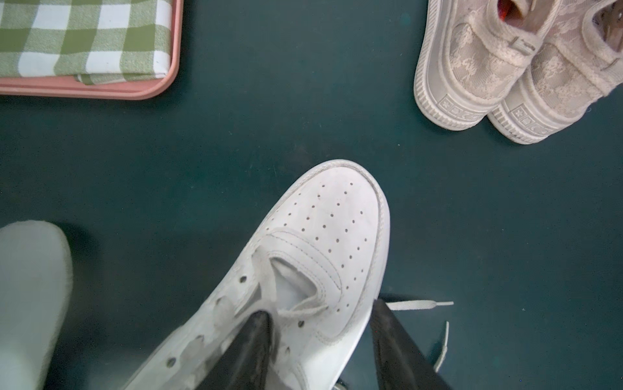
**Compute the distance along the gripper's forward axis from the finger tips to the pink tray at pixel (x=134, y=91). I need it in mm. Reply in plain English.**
The along-axis distance from the fingertips to the pink tray at pixel (x=134, y=91) works out to 141 millimeters.

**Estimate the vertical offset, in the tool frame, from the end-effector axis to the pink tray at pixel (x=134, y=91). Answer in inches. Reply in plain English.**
In gripper coordinates, the vertical correction needed to align with the pink tray at pixel (x=134, y=91) is 3.0 inches up.

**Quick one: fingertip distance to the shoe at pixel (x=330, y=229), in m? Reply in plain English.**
The straight-line distance between the gripper tips and the shoe at pixel (x=330, y=229) is 0.061 meters.

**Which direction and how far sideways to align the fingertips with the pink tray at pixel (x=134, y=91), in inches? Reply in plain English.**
The left/right displacement of the pink tray at pixel (x=134, y=91) relative to the tool tip is 6.2 inches left.

